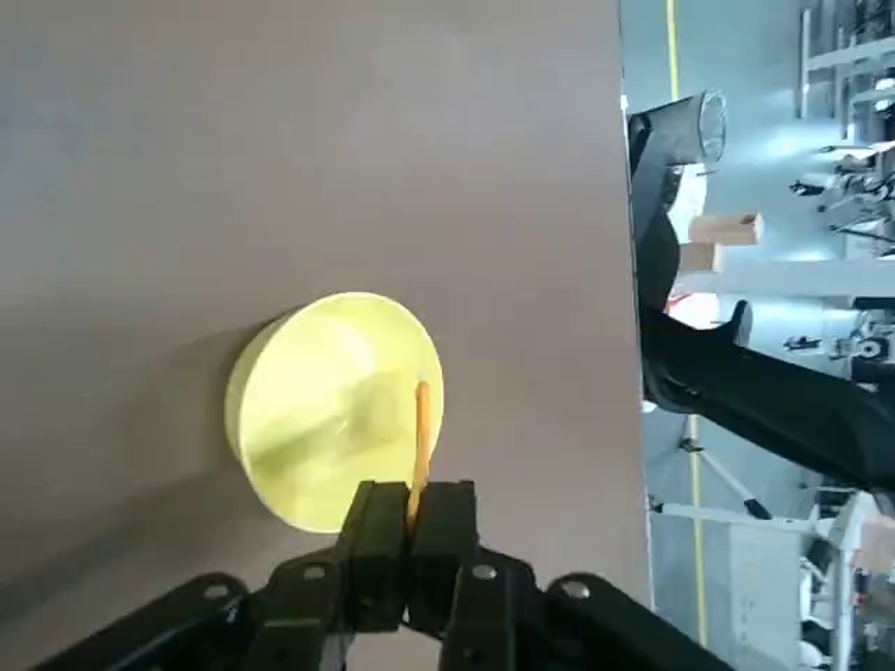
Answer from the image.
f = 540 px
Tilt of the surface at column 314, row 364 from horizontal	2°
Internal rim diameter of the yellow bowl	4.3 inches
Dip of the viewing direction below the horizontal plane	45°
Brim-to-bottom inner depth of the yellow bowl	1.7 inches
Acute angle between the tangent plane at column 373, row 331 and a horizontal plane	76°
